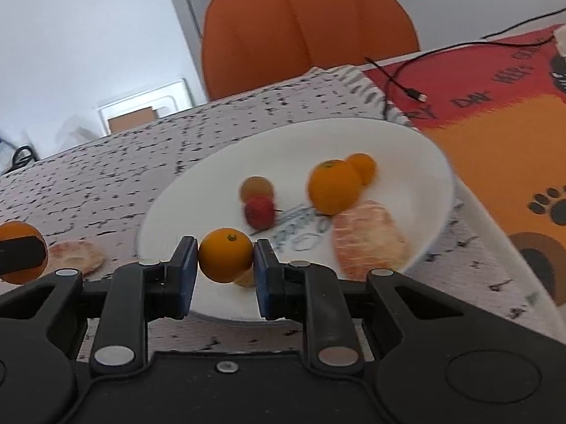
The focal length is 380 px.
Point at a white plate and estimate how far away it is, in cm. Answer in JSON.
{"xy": [411, 145], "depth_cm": 24.2}
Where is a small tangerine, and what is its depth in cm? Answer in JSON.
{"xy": [226, 255], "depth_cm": 12.4}
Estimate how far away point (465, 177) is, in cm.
25.2
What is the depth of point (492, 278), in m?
0.158
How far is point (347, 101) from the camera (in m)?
0.426
